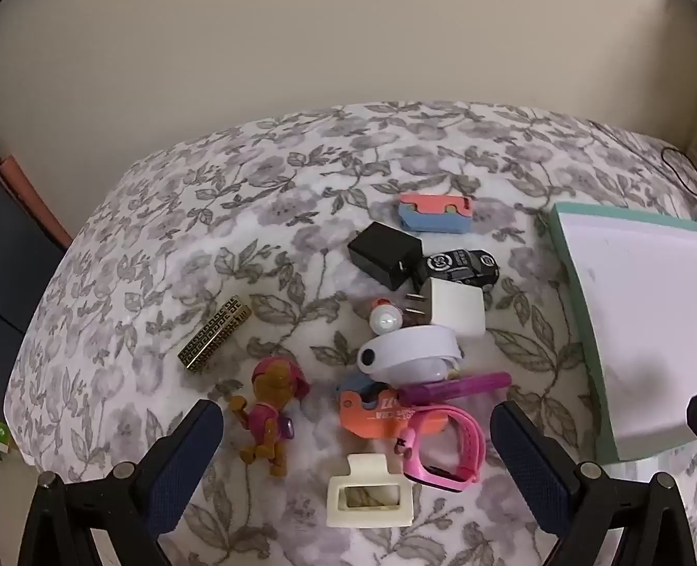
> Could you estimate how much farther the spot at 128,148 is from the camera than the spot at 340,219? (in centimetres)
34.7 centimeters
> Which is nearer to the camera, would you say: the spot at 321,540 or the spot at 307,452?
the spot at 321,540
> What's the z-distance of the spot at 444,110 from the camera? (in centimetres)
43.7 centimeters
